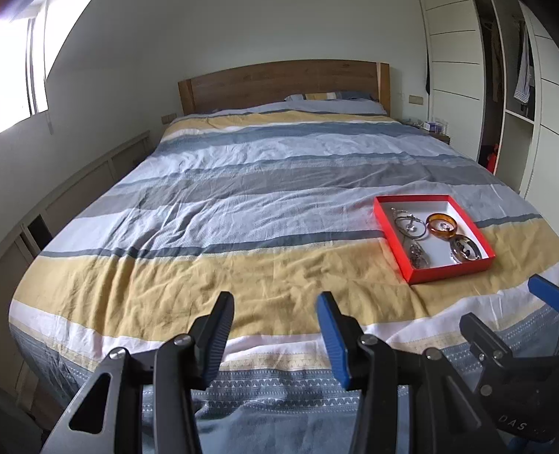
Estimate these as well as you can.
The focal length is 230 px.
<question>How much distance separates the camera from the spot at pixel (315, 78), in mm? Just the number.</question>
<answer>1596</answer>
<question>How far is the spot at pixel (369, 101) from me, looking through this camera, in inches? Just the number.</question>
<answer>59.4</answer>
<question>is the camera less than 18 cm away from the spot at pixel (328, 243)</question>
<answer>no</answer>
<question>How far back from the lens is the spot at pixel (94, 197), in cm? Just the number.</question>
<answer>120.9</answer>
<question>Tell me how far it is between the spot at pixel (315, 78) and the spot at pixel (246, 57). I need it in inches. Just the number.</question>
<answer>24.1</answer>
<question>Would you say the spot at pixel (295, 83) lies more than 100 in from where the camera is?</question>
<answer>no</answer>
